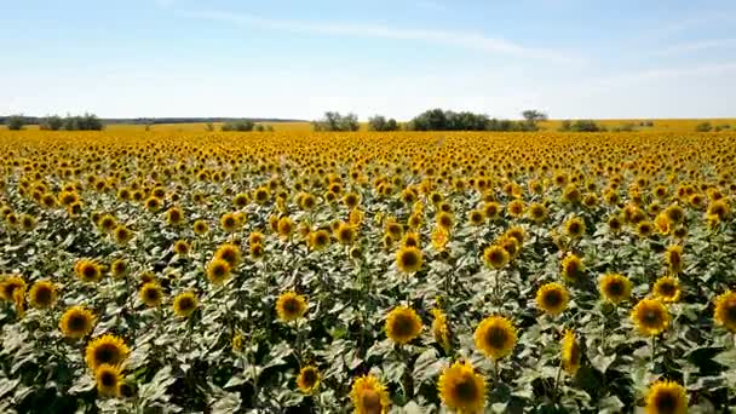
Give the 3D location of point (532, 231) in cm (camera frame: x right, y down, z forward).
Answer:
(207, 31, 755)

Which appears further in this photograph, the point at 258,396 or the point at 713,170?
the point at 713,170

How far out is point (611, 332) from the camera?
4.38 metres

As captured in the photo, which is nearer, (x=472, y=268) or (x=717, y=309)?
(x=717, y=309)

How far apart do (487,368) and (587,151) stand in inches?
736

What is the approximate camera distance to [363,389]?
9.33 ft

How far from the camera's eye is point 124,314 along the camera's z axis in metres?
5.86

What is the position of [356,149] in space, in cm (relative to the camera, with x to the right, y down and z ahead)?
(-41, -206, 2136)

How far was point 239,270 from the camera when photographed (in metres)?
6.30

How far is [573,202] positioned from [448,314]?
4.32m

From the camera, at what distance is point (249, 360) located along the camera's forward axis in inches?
186

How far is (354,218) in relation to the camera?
283 inches

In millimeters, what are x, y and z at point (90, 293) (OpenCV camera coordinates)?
(-2864, 892, 6156)

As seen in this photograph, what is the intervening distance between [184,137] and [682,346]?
34.5 meters

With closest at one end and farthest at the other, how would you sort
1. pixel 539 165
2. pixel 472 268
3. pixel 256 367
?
pixel 256 367 < pixel 472 268 < pixel 539 165

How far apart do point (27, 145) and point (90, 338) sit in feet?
82.1

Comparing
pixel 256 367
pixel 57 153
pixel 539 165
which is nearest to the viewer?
pixel 256 367

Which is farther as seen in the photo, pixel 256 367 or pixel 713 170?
pixel 713 170

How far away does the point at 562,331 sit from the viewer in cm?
423

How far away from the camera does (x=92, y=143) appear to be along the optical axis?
85.7 ft

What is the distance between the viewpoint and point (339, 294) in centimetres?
575

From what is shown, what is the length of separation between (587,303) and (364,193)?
649 cm

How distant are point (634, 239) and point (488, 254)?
2.99 meters
